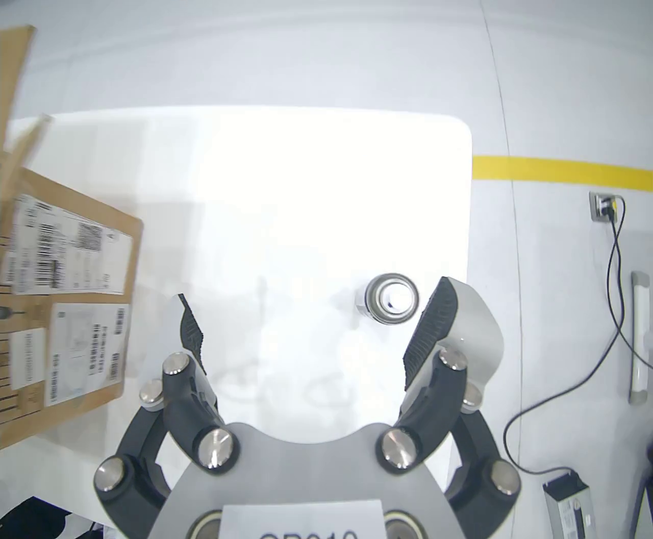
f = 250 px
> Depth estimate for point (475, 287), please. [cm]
77.3 cm
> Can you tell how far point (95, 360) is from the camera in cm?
26.5 cm
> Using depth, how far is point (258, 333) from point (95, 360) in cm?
17.5 cm
